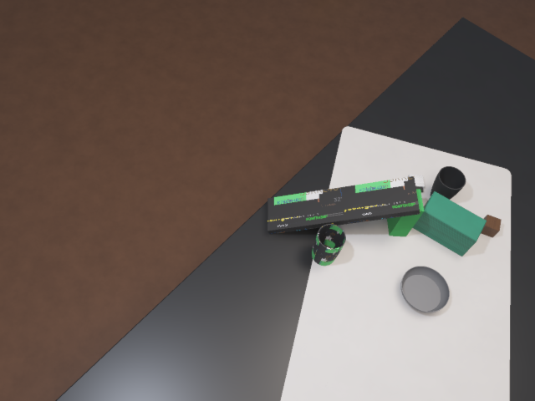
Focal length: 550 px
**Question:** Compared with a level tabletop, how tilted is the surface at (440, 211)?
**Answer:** 0°

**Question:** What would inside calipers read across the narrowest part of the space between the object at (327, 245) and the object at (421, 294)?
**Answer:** 4.4 inches

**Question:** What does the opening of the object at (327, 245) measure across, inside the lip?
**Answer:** 1.7 inches

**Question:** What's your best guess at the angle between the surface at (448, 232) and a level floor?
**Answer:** 90°

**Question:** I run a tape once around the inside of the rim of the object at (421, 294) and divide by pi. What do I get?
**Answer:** 3.1 inches

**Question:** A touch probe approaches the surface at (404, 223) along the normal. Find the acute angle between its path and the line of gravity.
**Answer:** 90°

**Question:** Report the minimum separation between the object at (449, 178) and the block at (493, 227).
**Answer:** 2.6 inches

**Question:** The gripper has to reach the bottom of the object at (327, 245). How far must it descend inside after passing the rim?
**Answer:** 2.6 inches

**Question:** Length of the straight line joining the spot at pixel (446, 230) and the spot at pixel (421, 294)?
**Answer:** 4.6 inches

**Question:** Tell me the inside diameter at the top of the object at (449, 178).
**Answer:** 1.8 inches

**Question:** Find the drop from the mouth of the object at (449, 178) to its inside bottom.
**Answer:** 2.3 inches

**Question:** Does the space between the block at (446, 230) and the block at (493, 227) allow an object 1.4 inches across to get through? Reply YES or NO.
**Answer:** NO

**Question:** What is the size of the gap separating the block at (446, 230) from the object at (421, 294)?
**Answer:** 2.5 inches

